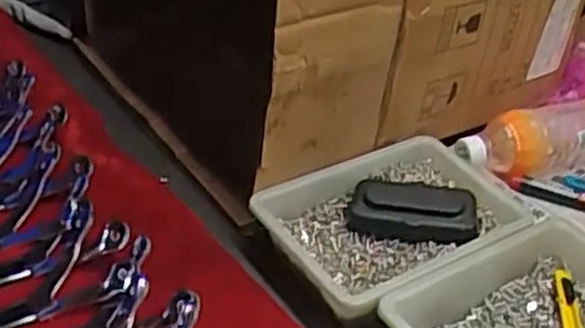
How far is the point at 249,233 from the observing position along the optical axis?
70.3 cm

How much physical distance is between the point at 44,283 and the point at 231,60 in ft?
2.294

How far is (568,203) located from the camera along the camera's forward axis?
0.761 meters

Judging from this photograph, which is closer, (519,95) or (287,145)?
(287,145)

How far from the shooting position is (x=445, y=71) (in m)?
0.725

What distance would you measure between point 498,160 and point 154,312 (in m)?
0.365

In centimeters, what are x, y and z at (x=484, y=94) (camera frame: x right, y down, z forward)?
(19.1, -6.9, 78.9)

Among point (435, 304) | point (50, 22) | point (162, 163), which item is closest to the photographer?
point (435, 304)

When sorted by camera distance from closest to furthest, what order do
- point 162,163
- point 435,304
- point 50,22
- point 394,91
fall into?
point 435,304
point 394,91
point 162,163
point 50,22

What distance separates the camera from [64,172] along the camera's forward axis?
27.73 inches

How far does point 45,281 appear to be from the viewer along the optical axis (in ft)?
2.057

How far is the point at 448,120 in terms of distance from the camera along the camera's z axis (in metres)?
0.781

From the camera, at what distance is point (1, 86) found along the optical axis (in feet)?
2.625

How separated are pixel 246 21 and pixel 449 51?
1.658 feet

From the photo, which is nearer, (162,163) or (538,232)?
(538,232)

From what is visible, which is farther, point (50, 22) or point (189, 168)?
point (50, 22)

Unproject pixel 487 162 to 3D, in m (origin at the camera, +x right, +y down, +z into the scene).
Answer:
(0.189, -0.002, 0.769)

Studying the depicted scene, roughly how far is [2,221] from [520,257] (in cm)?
43.1

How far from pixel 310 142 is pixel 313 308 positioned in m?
0.137

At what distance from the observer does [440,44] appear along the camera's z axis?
0.701 m

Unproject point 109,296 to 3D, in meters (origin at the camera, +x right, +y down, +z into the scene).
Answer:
(-0.137, 0.099, 0.607)

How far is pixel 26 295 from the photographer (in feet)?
2.029

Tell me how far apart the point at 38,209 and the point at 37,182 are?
3.0cm
